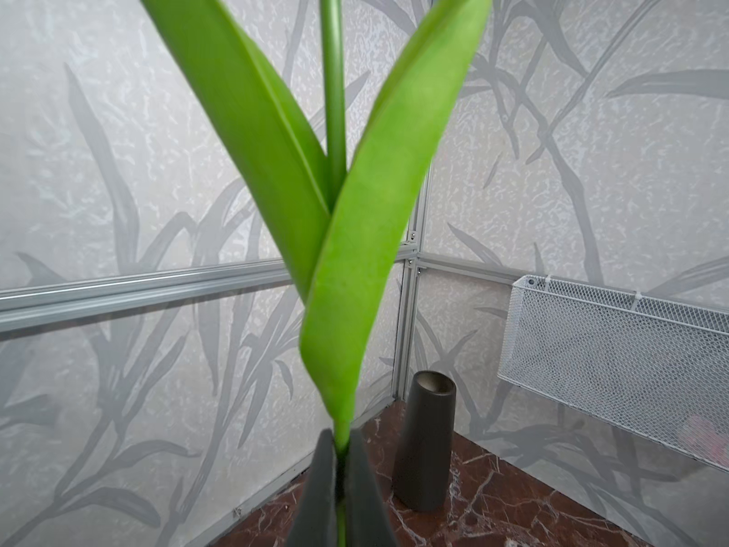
Input: So which is further, the spot at 160,457 or the spot at 106,131? Use a full sentence.
Output: Comparing the spot at 160,457 with the spot at 106,131, the object at greater depth is the spot at 160,457.
Input: Can you tell how far the spot at 407,326 is from the camera? Use a full sentence.
Output: The estimated depth of the spot at 407,326 from the camera is 84.1 centimetres.
Input: Is it the spot at 46,482 or the spot at 536,250 that's farther from the camera? Use a full sentence.
Output: Between the spot at 46,482 and the spot at 536,250, the greater distance from the camera belongs to the spot at 536,250.
Input: The spot at 407,326 from the spot at 536,250, distance? Reply in plain English.
Output: Straight-line distance, the spot at 407,326 to the spot at 536,250: 35.1 centimetres.
Input: Can you see whether the spot at 651,71 or the spot at 36,454 is farther from the camera? Use a full sentence.
Output: Of the spot at 651,71 and the spot at 36,454, the more remote from the camera is the spot at 651,71.
Input: What's the 3D distance the spot at 36,454 to the spot at 651,71? Use a full sentence.
Output: As the crow flies, the spot at 36,454 to the spot at 651,71 is 97.1 centimetres.
